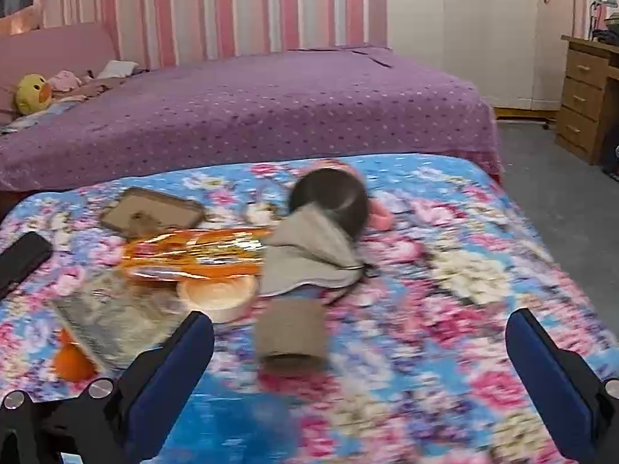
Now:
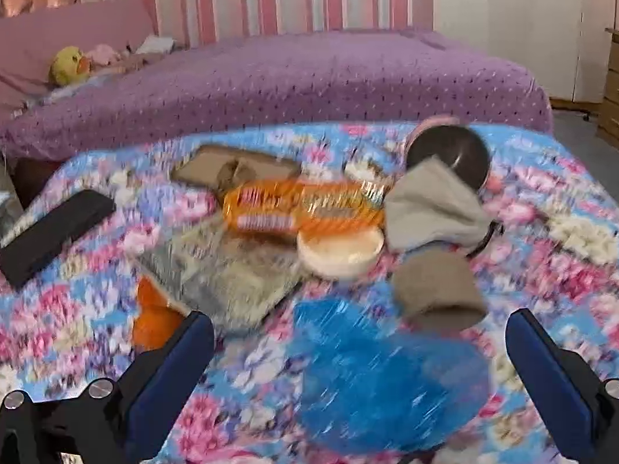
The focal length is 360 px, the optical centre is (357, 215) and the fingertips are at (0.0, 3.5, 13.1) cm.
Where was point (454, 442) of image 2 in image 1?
out of view
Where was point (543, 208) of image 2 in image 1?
[432, 245]
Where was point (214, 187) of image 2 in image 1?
[126, 234]
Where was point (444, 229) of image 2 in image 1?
[313, 275]
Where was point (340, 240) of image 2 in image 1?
[220, 286]
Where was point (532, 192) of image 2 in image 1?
[426, 226]
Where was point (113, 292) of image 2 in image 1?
[45, 330]
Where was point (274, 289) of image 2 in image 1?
[162, 331]
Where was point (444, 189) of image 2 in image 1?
[316, 236]
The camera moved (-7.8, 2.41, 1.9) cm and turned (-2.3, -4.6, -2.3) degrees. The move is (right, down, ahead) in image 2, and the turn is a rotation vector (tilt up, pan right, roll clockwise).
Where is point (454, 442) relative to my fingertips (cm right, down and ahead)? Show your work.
Same point in image 1: out of view, so can't triangulate
Depth ≈ 14.3 cm
Right of the camera ≈ 4.7 cm
Down from the camera ≈ 10.9 cm
From the fingertips = (right, down, depth) − fingertips = (4.7, 10.9, 14.3) − (0.0, 3.5, 13.1) = (4.7, 7.4, 1.2) cm
Between the fingers? no
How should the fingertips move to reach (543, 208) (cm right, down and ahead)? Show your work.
Same point in image 1: (432, 245)
Lens distortion: too large to triangulate
Depth ≈ 29.8 cm
Right of the camera ≈ 17.1 cm
Down from the camera ≈ -0.6 cm
From the fingertips = (right, down, depth) − fingertips = (17.1, -0.6, 29.8) − (0.0, 3.5, 13.1) = (17.1, -4.1, 16.7) cm
Between the fingers? no
